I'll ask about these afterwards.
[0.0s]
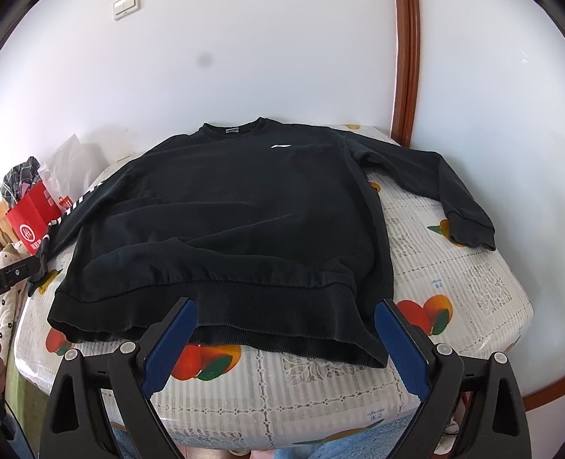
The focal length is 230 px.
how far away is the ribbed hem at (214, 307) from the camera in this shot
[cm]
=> 20.8
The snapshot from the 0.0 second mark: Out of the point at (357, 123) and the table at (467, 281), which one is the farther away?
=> point at (357, 123)
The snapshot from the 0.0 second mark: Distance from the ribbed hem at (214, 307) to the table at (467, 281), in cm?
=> 30.9
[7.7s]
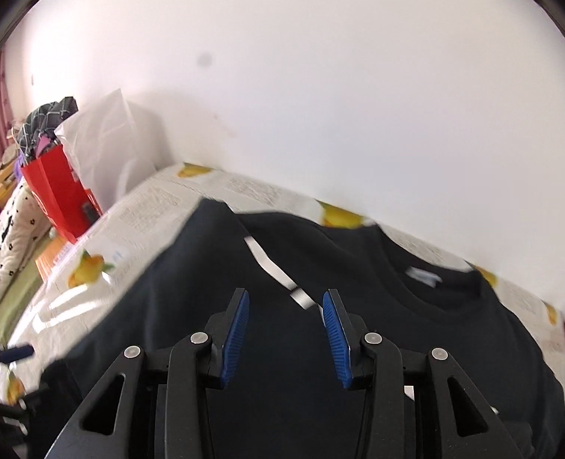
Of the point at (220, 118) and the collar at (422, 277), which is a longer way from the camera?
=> point at (220, 118)
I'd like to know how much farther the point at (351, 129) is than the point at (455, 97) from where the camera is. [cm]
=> 8.7
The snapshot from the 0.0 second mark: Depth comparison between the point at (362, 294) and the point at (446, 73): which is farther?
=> point at (446, 73)
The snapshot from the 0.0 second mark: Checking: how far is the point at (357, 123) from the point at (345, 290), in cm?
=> 63.3
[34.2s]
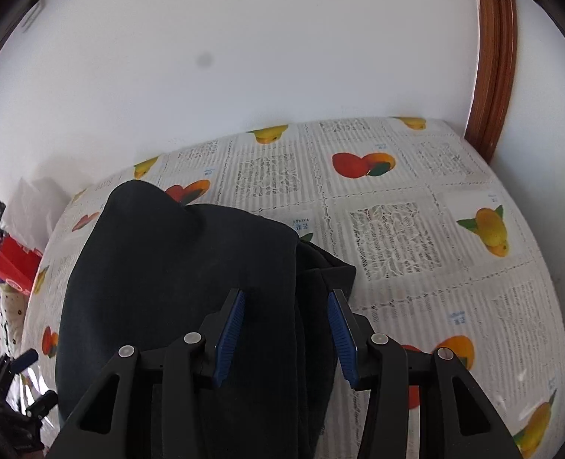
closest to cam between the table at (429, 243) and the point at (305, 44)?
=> table at (429, 243)
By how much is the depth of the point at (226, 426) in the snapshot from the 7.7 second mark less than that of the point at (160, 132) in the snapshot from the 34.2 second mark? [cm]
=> 22.6
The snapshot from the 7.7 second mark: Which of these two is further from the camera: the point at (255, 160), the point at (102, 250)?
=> point at (255, 160)
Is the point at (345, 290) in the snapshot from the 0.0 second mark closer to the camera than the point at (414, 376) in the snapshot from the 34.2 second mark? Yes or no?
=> no
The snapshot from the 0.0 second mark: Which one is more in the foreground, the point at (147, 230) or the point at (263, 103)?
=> point at (147, 230)
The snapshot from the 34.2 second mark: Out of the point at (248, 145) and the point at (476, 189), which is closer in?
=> point at (476, 189)
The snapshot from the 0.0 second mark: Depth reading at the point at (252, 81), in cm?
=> 55.3
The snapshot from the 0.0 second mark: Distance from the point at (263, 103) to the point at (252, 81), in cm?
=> 7.9
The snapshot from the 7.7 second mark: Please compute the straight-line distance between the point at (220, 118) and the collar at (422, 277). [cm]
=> 35.0
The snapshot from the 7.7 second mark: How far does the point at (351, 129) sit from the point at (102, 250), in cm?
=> 34.4
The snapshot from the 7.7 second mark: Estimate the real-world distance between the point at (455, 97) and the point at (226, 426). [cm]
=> 36.7
